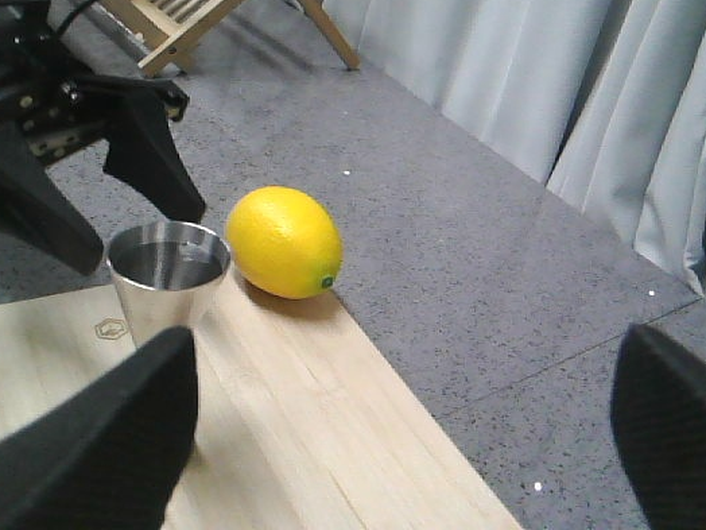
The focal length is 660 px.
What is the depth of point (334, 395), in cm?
37.4
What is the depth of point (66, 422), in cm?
8.2
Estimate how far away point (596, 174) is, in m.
0.674
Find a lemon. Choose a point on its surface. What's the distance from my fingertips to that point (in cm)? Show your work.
Where the fingertips would meet: pixel (422, 371), depth ≈ 11.7 cm
Lemon: pixel (283, 236), depth ≈ 40.0 cm
Ahead = object depth - fingertip depth = 40.0 - 11.7 = 28.3 cm
Right of the fingertips ≈ -8.2 cm
Down from the fingertips ≈ -0.5 cm
Distance = √(ahead² + right² + down²) = √(28.3² + (-8.2)² + (-0.5)²) = 29.5 cm
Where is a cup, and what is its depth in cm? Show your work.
Pixel: (169, 266)
Edges: (156, 223), (192, 325)
Size in the image = √((192 - 156)² + (325 - 223)²) = 108 px
Actual size ≈ 4.2 cm
Depth = focal length × actual size / size in the image = 660 × 4.2 / 108 = 25.7 cm
